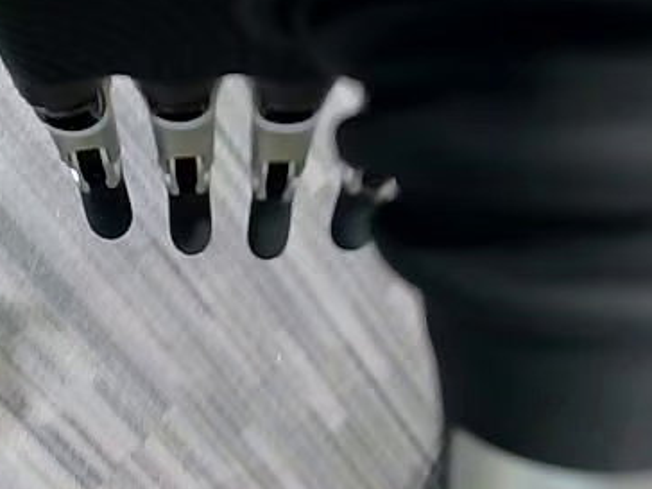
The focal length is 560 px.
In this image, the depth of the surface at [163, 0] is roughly 7 cm.
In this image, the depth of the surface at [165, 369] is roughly 64 cm.
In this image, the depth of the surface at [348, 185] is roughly 13 cm.
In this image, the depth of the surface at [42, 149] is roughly 60 cm.
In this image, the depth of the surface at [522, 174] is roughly 5 cm.
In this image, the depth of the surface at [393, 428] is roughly 82 cm.
